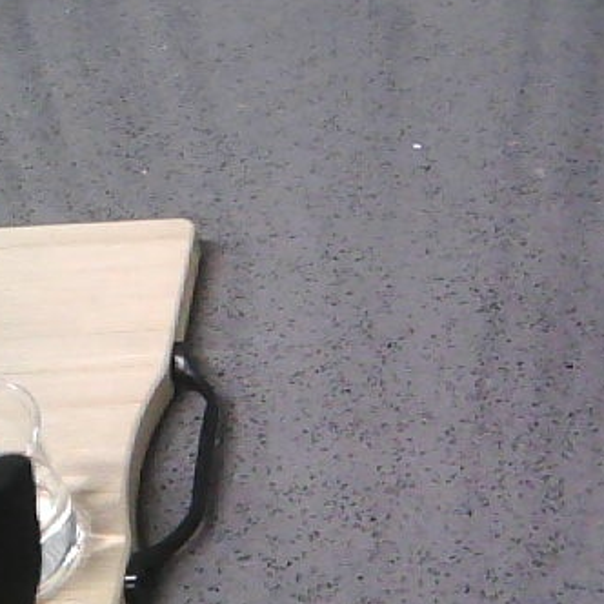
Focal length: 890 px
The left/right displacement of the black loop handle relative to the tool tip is 7.8 centimeters left.
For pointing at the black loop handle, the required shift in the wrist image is down.
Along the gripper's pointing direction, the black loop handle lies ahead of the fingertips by 14.8 centimeters.
